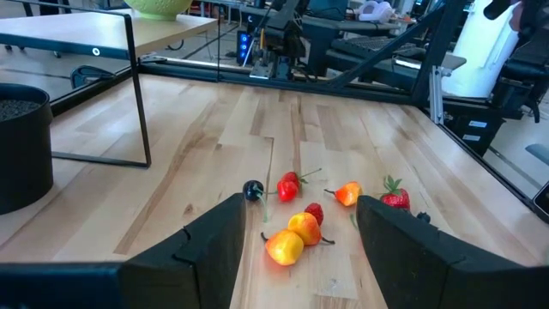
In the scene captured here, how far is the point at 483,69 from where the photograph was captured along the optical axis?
79.3 centimetres

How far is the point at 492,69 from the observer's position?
2.582ft

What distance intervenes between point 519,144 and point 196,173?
99.1 centimetres

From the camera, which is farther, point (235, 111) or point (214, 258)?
point (235, 111)

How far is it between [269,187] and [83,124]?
1.048ft

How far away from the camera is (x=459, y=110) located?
808 mm

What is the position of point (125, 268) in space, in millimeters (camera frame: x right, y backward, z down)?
(-20, -36, 15)

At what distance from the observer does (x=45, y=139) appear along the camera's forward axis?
28.4 centimetres

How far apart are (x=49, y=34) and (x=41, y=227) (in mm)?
210

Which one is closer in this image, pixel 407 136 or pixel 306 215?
pixel 306 215

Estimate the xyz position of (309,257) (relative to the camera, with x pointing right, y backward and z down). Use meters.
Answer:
(0.032, -0.275, 0.100)

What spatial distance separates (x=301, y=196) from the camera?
35.6 cm

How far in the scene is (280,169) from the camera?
40.2 centimetres

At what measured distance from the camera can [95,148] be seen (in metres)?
0.387

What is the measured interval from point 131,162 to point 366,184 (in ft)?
1.054

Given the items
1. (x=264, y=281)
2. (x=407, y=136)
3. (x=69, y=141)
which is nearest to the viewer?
(x=264, y=281)

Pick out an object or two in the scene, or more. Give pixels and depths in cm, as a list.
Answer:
- loose fruits (296, 228): 27.4 cm

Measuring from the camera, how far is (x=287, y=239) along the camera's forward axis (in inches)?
10.01
